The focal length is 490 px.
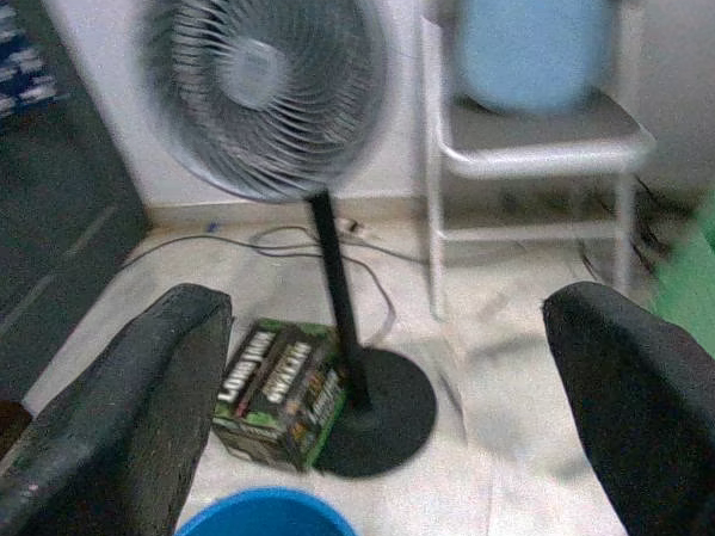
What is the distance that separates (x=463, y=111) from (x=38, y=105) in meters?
0.897

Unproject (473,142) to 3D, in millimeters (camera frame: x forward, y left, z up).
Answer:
(912, -216, 233)

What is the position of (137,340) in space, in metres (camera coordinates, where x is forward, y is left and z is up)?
(0.071, 0.033, -0.011)

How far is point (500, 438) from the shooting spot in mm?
861

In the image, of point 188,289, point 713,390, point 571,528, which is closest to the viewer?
point 713,390

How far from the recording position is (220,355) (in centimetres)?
9.6

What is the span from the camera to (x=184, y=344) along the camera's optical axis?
0.075 m

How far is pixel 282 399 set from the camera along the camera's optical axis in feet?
2.633

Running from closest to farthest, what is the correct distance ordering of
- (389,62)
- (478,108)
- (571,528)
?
(389,62) < (571,528) < (478,108)

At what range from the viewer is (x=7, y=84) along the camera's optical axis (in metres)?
0.964

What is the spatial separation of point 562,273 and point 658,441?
1.150 metres

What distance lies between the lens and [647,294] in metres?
1.050

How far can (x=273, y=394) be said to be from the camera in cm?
81.2

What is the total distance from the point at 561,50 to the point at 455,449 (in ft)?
2.546

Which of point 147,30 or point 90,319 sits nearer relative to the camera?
point 147,30

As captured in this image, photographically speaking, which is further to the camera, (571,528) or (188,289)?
(571,528)

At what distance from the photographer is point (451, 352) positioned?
3.309 feet

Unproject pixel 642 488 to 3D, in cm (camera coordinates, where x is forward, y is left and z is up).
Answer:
(7.2, -4.2, -3.3)

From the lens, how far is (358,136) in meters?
0.480

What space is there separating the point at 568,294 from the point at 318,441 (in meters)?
0.826

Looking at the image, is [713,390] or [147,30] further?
[147,30]

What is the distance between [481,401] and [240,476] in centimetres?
46.3

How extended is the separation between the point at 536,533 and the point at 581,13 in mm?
915
